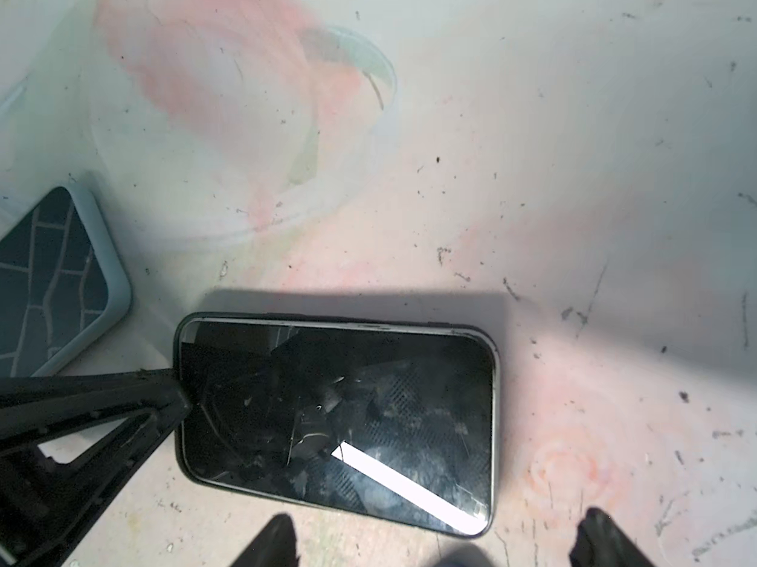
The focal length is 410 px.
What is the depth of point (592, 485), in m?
0.15
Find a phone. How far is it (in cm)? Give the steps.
Location: (343, 415)
Edge pixels: (329, 507), (339, 321)
Size in pixels = sqrt((339 - 329)^2 + (507 - 321)^2) = 186 px
True size: about 7.3 cm
Depth = focal length * true size / size in pixels = 410 * 7.3 / 186 = 16.1 cm
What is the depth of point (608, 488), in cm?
15.1
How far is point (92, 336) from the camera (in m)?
0.21
